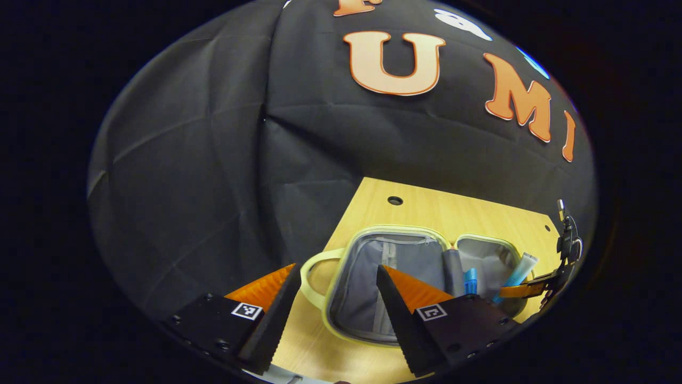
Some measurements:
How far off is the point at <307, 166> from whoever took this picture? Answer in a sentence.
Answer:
Its depth is about 745 mm.
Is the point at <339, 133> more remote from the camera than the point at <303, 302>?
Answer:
yes
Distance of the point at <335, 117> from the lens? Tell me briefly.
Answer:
Roughly 578 mm from the viewpoint.
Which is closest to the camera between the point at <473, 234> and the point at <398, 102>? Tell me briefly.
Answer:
Looks like the point at <473, 234>.
